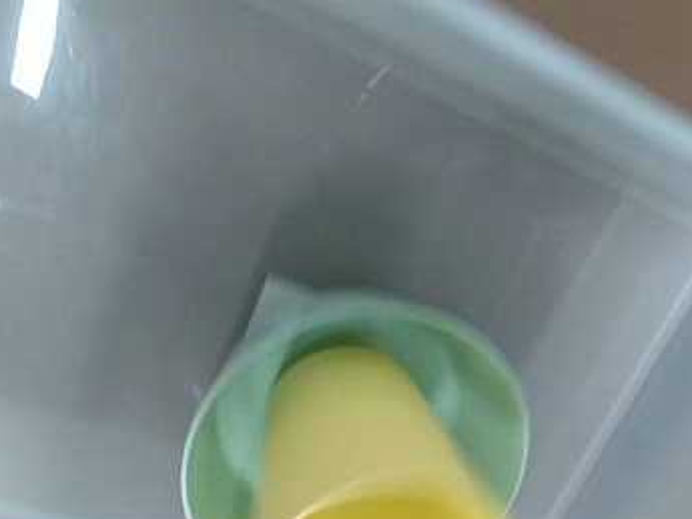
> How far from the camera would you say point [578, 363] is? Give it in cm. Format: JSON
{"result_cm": 30.4}
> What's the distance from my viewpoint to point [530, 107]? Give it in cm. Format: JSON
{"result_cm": 26.9}
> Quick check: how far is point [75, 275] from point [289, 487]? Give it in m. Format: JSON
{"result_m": 0.115}
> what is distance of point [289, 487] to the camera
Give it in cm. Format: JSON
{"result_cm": 18.6}
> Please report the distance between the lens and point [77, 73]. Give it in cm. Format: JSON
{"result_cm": 23.9}
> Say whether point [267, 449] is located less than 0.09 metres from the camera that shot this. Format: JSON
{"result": false}
